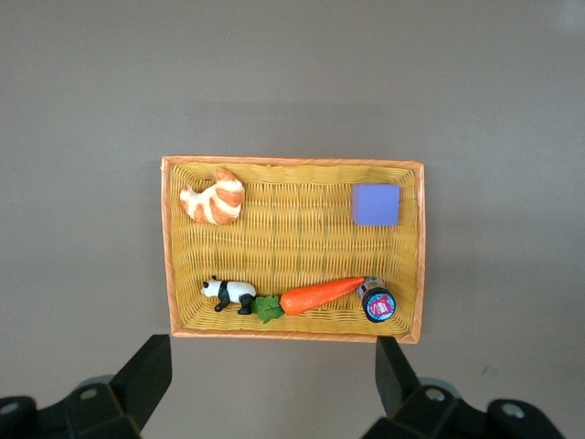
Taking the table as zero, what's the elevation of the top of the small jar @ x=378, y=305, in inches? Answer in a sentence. Measured up from the table, the highest point of the small jar @ x=378, y=305 is at 3.6 in.
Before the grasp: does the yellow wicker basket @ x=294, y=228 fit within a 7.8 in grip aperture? no
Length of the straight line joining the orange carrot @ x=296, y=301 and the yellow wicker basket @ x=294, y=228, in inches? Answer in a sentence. The estimated distance from the yellow wicker basket @ x=294, y=228 to the orange carrot @ x=296, y=301 is 4.8 in.
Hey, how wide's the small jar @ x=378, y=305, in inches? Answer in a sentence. From the image, the width of the small jar @ x=378, y=305 is estimated at 1.8 in.
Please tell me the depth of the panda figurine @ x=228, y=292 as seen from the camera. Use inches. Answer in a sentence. The estimated depth of the panda figurine @ x=228, y=292 from the camera is 23.0 in.
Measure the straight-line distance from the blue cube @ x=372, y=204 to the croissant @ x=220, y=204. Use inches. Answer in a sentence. The vector from the blue cube @ x=372, y=204 to the croissant @ x=220, y=204 has a length of 9.1 in.
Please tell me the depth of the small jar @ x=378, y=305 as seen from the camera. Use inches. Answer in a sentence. The small jar @ x=378, y=305 has a depth from the camera of 20.6 in.
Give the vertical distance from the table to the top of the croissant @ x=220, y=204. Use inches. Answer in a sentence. The top of the croissant @ x=220, y=204 is 2.1 in above the table.
